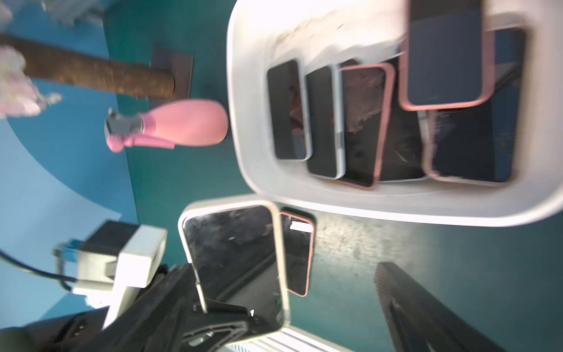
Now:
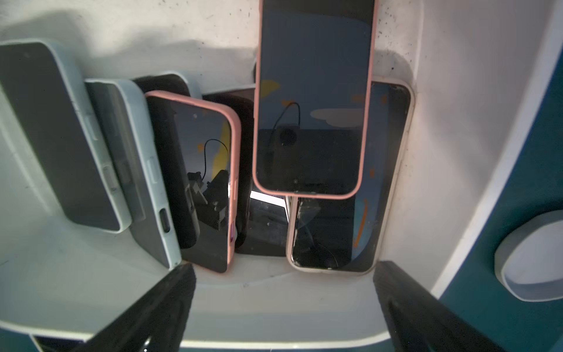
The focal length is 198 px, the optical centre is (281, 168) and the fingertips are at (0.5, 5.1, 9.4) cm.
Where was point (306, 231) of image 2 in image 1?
[444, 144]
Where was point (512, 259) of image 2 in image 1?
out of view
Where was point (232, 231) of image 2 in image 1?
[381, 147]
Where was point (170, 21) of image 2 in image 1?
[346, 38]
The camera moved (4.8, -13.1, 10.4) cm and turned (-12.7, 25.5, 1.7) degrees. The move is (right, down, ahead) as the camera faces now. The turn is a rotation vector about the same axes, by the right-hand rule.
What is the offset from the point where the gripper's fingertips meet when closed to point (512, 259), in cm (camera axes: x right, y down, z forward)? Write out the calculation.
Match in image 1: out of view, so can't triangulate
Depth ≈ 20.5 cm
Right of the camera ≈ 24.1 cm
Down from the camera ≈ 8.9 cm
Offset = (right, down, depth) - fingertips = (24.1, 8.9, 20.5) - (0.5, 5.1, 9.4) = (23.6, 3.8, 11.1) cm
Between the fingers? no
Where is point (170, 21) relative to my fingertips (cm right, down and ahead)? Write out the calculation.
Match in image 1: (346, 38)
Lens distortion: small
Without the rotation = (346, 38) rotated by (12.7, -25.5, -1.7) degrees = (254, -29)
Shift in x = 254 - 170 = 84 px
Pixels from centre = 254 - 281 = -27 px
Depth = (focal length * move right - pixels from centre * move ahead) / shift = (198 * 4.8 - (-27) * 10.4) / 84 = (950.4 - (-280.8)) / 84 = 1231.2 / 84 = 14.7 cm
Right of the camera ≈ -8.3 cm
Down from the camera ≈ -10.2 cm
Offset = (right, down, depth) - fingertips = (-8.3, -10.2, 14.7) - (0.5, 5.1, 9.4) = (-8.8, -15.3, 5.3) cm
Between the fingers? no
